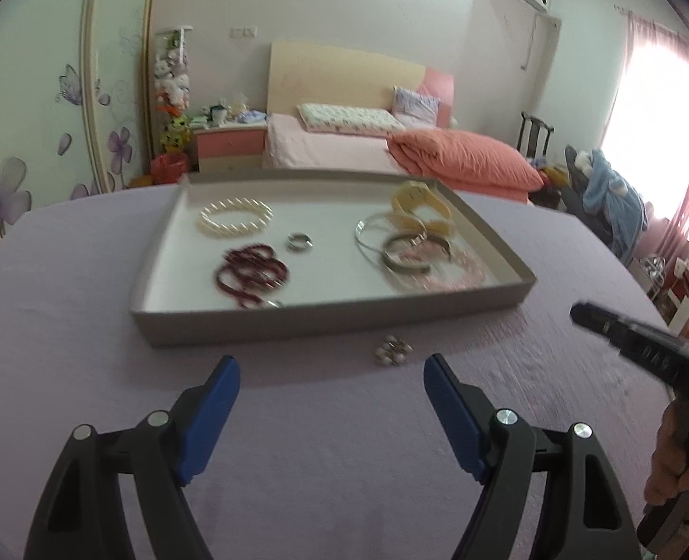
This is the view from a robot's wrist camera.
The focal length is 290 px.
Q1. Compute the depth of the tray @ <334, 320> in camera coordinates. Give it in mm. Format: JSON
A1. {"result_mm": 185}

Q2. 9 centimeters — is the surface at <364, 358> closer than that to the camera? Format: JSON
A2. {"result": false}

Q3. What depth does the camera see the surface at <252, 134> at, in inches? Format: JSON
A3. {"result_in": 63.1}

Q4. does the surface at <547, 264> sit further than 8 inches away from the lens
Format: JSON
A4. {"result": true}

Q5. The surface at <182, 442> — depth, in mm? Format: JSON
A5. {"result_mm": 61}

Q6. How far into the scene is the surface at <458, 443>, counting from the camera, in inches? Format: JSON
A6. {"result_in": 3.0}

